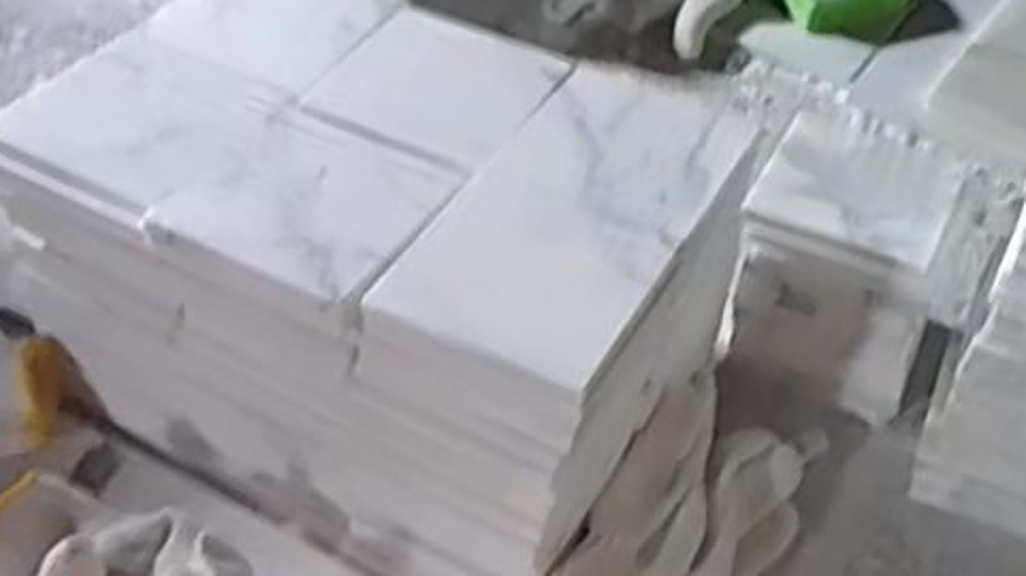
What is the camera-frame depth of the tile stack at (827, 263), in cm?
72.2
